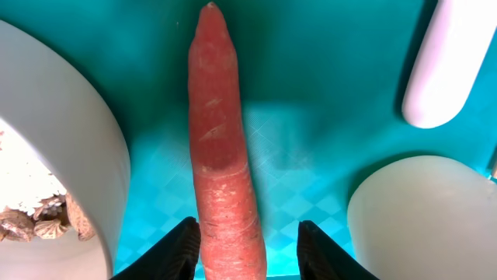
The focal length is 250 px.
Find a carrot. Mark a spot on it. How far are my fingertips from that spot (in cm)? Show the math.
Where the fingertips would meet: pixel (246, 230), depth ≈ 9.5 cm
Carrot: pixel (221, 140), depth ≈ 8.2 cm
Ahead = object depth − fingertip depth = 8.2 − 9.5 = -1.3 cm
Right of the fingertips ≈ -0.8 cm
Down from the fingertips ≈ -3.4 cm
Straight-line distance = √(ahead² + right² + down²) = √((-1.3)² + (-0.8)² + (-3.4)²) = 3.7 cm
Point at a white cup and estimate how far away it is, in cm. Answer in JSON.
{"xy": [423, 218], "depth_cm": 9.0}
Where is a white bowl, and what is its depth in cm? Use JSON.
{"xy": [85, 133], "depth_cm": 7.2}
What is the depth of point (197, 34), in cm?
7.4
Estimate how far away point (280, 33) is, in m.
0.084
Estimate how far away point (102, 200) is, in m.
0.069
